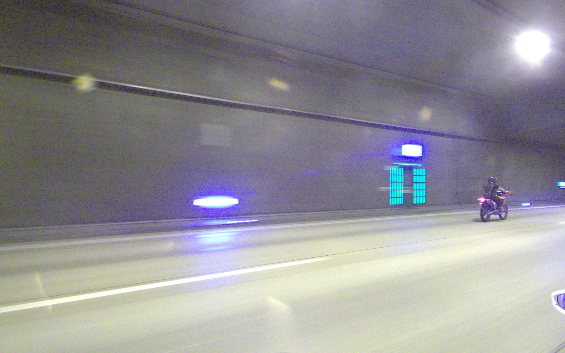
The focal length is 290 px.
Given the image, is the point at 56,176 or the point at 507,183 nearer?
the point at 56,176

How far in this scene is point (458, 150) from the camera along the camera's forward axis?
685 inches

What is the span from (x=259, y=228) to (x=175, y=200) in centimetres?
291

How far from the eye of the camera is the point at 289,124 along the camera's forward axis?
11.3 meters

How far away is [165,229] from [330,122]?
776 cm

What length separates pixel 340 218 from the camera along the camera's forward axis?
10555 millimetres

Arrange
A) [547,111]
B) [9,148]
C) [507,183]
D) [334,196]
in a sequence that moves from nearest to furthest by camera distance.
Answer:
[9,148] → [334,196] → [547,111] → [507,183]

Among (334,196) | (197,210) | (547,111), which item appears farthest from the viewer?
(547,111)

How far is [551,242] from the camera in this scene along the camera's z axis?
7.04 metres

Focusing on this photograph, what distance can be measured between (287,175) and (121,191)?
5653 mm

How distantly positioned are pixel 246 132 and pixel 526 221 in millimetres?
10755

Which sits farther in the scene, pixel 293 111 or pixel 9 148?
pixel 293 111

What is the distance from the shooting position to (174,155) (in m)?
9.07

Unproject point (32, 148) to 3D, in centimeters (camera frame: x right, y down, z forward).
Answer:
(-636, -73, 731)

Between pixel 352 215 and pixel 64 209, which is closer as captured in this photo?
pixel 64 209

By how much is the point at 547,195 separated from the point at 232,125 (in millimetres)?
27269

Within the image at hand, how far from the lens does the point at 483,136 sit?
61.0 ft

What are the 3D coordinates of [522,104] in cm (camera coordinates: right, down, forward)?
(1552, -468, 1893)

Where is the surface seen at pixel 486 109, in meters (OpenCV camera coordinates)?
(13.41, -4.38, 19.23)

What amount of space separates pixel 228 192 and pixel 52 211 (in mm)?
4779

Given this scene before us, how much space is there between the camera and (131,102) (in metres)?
8.49

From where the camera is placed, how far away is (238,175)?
10.2 metres

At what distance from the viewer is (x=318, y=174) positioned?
39.3 ft
